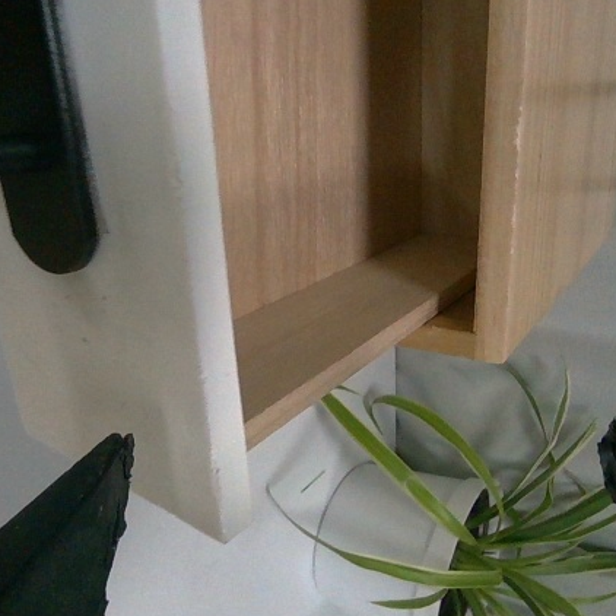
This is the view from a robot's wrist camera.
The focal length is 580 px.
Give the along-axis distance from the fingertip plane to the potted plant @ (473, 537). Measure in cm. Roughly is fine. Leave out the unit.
24
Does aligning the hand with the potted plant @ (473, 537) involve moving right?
yep
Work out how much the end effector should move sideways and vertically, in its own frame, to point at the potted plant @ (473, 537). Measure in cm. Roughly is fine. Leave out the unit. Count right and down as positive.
(13, 33)
